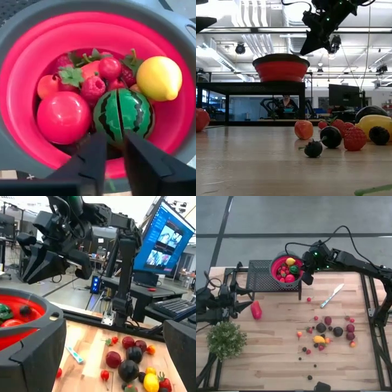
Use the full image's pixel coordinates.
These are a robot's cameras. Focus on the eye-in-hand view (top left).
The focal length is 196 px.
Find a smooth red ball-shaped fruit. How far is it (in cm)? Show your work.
Position in the image: (63, 117)
Edge pixels: (36, 117), (90, 117)
Apparent span = 90 − 36 = 54 px
Physical span ≈ 5.2 cm
Distance from the camera = focal length × physical span ÷ apparent span = 196 × 5.2 ÷ 54 = 18.9 cm
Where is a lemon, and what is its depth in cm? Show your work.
Position in the image: (159, 79)
Edge pixels: (136, 79), (182, 79)
Apparent span = 182 − 136 = 46 px
Physical span ≈ 4.3 cm
Distance from the camera = focal length × physical span ÷ apparent span = 196 × 4.3 ÷ 46 = 18.3 cm
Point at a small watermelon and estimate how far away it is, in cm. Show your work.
Position in the image: (123, 116)
Edge pixels: (94, 125), (151, 106)
Apparent span = √((151 − 94)² + (125 − 106)²) = 60 px
Physical span ≈ 5.6 cm
Distance from the camera = focal length × physical span ÷ apparent span = 196 × 5.6 ÷ 60 = 18.3 cm
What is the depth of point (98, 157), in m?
0.072
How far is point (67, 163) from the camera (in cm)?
6.8
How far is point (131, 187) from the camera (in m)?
0.088
